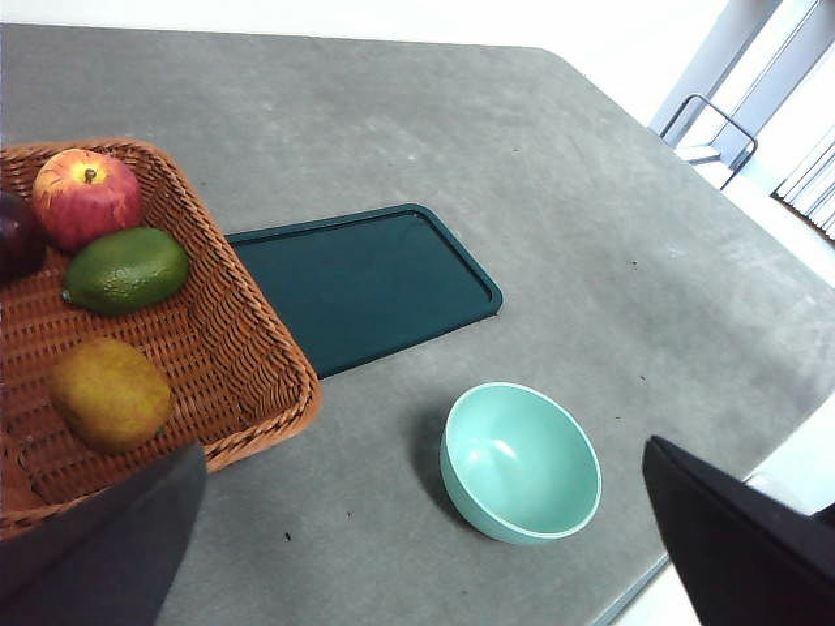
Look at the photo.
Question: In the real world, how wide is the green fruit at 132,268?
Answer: 0.053 m

